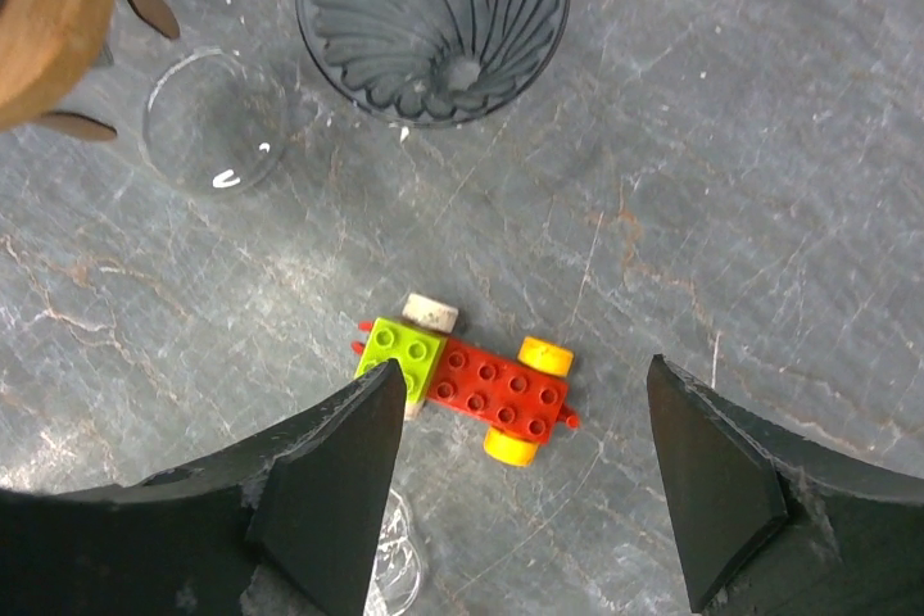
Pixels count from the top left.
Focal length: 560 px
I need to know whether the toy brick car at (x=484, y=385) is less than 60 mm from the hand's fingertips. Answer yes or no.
No
